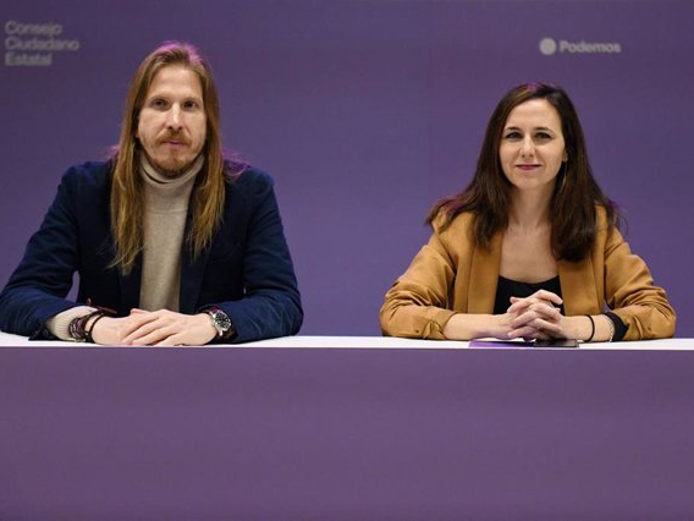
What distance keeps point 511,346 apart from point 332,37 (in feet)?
16.7

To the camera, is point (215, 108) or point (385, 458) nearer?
point (385, 458)

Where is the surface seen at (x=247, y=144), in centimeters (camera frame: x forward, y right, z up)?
(880, -43, 50)

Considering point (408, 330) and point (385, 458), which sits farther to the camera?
point (408, 330)

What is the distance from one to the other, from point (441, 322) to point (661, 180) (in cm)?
446

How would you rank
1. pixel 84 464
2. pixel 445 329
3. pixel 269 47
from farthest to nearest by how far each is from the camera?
pixel 269 47, pixel 445 329, pixel 84 464

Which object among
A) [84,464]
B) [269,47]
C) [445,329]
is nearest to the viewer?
[84,464]

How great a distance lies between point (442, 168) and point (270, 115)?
785 millimetres

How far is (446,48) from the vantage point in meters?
8.67

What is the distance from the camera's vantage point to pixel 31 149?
8.81 m

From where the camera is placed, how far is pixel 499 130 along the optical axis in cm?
516

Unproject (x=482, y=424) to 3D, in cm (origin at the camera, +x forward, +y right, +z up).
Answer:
(357, 24, -29)

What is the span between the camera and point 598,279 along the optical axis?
16.7ft

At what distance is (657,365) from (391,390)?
18.6 inches

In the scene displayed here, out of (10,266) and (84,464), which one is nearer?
(84,464)

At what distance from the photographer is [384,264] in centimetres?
883

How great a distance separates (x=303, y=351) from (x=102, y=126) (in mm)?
5314

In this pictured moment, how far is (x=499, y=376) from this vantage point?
3.56 meters

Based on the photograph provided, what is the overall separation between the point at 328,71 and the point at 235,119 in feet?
1.50

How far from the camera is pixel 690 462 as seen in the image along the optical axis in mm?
3557

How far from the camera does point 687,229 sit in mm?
8749

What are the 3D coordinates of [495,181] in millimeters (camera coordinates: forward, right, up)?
(5177, 381, 202)

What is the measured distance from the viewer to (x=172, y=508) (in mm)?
3549
